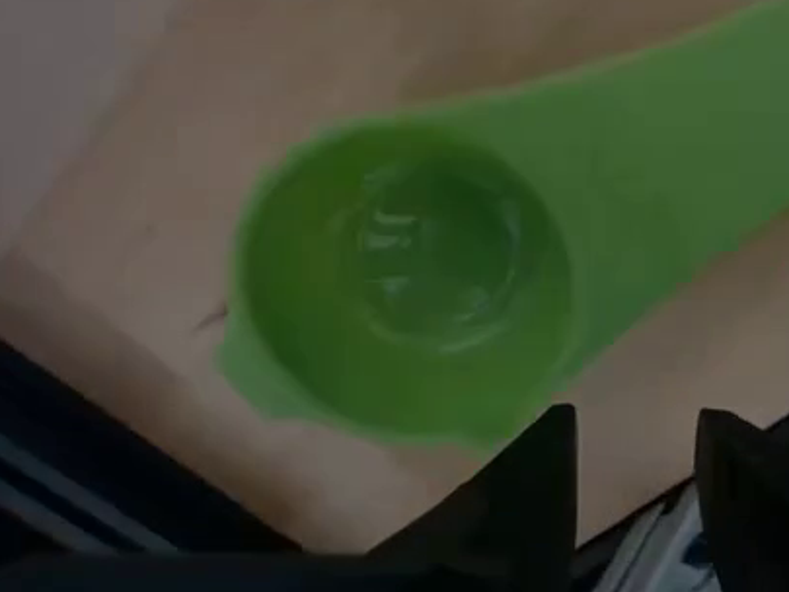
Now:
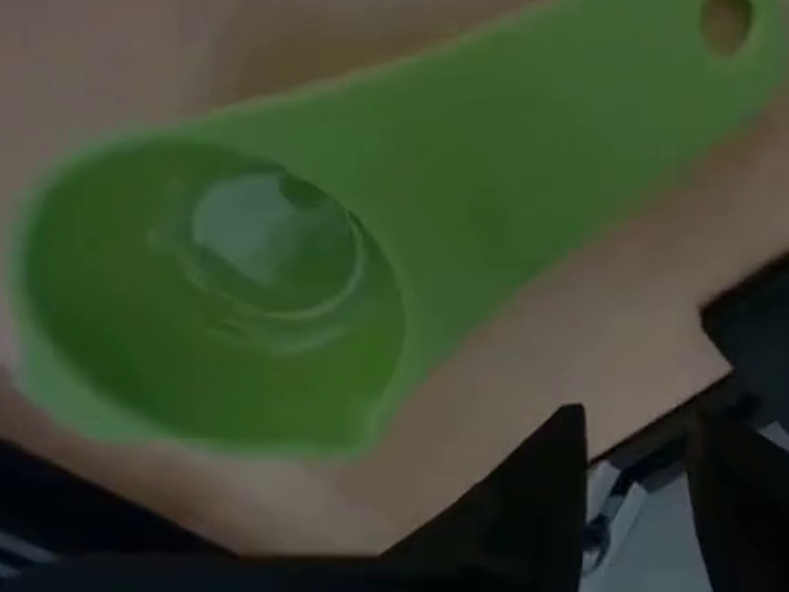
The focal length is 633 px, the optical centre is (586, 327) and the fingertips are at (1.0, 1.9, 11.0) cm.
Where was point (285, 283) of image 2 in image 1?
[447, 283]
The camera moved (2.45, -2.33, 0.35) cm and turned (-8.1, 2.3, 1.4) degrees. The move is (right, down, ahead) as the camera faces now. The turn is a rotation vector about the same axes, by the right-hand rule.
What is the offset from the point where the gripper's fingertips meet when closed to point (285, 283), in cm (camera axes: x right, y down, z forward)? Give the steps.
Same point in image 1: (447, 283)
Lens distortion: small
Corrected for the turn = (447, 283) rotated by (8.1, -2.3, -1.4) degrees = (415, 195)
Shift in x = 415 − 285 = 130 px
Pixels from centre = 415 − 586 = -171 px
Depth = (focal length × move right − pixels from centre × move ahead) / shift = (633 × 2.45 − (-171) × 0.35) / 130 = (1550.85 − (-59.85)) / 130 = 1610.7 / 130 = 12.4 cm
Right of the camera = (x − centre x) × depth / focal length = (285 − 586) × 12.4 / 633 = -5.9 cm
Down from the camera = (y − centre y) × depth / focal length = (283 − 327) × 12.4 / 633 = -0.9 cm
From the fingertips = (right, down, depth) − fingertips = (-5.9, -0.9, 12.4) − (1.0, 1.9, 11.0) = (-6.9, -2.8, 1.4) cm
Is that point where the fingertips would close? no
